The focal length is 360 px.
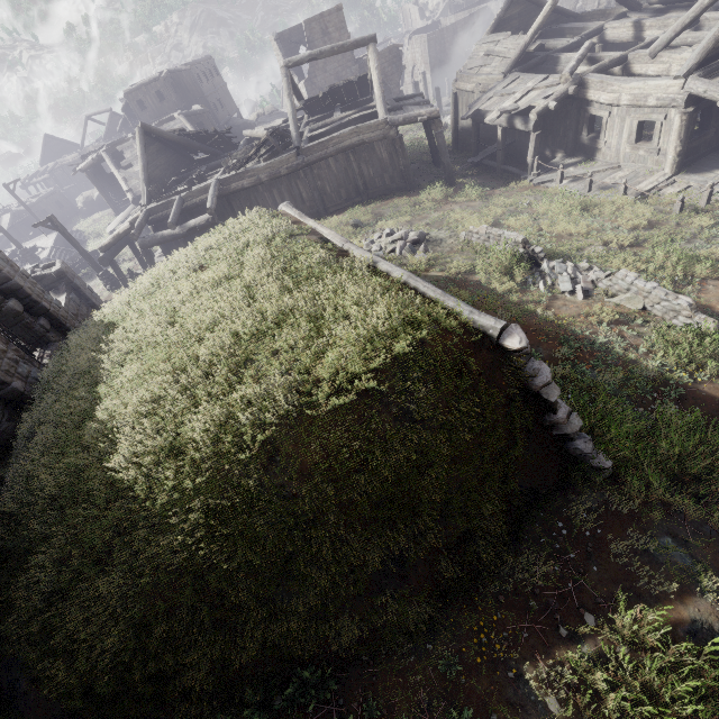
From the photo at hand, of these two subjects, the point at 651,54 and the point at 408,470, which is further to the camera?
the point at 651,54

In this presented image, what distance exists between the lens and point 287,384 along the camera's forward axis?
4273mm

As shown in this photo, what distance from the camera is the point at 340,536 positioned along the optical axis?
420 cm

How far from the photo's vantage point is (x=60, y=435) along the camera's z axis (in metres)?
5.28

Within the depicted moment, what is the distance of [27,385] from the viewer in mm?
8906

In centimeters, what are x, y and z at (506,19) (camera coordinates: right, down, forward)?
(890, -2062, 2181)

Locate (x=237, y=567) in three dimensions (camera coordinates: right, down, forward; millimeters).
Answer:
(-1354, 2314, 3992)

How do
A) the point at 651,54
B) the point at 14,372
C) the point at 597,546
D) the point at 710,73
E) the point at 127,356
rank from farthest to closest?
1. the point at 651,54
2. the point at 710,73
3. the point at 14,372
4. the point at 127,356
5. the point at 597,546

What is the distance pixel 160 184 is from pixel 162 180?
4.92 feet

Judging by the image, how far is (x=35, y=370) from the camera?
9516 mm

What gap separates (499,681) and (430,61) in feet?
196

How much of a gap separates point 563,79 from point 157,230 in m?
21.4

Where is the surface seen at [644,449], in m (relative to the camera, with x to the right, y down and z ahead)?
(4.36, 1.38, 5.50)

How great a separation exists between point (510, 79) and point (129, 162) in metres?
28.7

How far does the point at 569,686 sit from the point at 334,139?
20144 mm

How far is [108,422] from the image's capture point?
4.85 metres

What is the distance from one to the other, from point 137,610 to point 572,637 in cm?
489

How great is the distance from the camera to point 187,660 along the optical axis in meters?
3.79

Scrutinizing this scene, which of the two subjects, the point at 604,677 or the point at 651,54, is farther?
the point at 651,54

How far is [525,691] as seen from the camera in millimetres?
3916

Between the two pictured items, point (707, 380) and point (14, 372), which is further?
point (14, 372)

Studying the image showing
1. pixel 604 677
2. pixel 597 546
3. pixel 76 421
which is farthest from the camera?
pixel 76 421

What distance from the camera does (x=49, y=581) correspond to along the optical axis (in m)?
4.00
